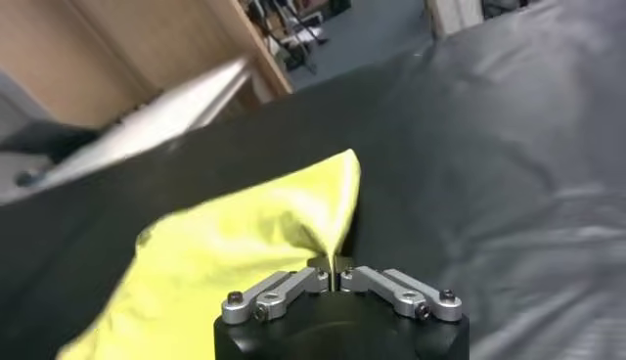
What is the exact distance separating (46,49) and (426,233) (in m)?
2.19

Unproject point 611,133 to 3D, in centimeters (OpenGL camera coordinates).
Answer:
(18.4, 3.2, -19.7)

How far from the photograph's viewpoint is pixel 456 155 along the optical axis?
26.1 cm

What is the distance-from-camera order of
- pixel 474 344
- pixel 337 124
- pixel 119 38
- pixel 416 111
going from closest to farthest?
pixel 474 344
pixel 416 111
pixel 337 124
pixel 119 38

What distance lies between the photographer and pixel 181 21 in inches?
56.84

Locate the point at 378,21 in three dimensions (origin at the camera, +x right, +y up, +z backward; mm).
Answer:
(630, 1643, -3202)

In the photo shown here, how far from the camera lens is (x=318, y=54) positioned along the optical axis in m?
3.57

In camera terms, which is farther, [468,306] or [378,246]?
[378,246]

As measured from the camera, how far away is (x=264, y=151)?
19.32 inches

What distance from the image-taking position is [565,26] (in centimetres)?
28.9

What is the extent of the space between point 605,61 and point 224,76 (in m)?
1.15

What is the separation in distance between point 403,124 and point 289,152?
16.8 centimetres

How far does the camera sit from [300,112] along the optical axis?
506mm

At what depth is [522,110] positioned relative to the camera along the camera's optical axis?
252 mm

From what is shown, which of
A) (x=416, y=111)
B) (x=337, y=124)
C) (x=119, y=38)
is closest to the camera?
(x=416, y=111)

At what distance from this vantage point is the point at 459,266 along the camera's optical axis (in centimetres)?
19.8

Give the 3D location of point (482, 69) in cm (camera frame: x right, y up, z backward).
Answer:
(16.5, 11.4, -31.5)

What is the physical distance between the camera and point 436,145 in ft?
0.93

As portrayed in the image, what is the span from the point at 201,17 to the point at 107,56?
2.687 ft

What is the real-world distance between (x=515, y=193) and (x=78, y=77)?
2206 millimetres

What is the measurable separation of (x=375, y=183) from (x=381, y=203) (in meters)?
0.03

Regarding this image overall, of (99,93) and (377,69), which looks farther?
(99,93)

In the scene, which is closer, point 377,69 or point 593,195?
point 593,195
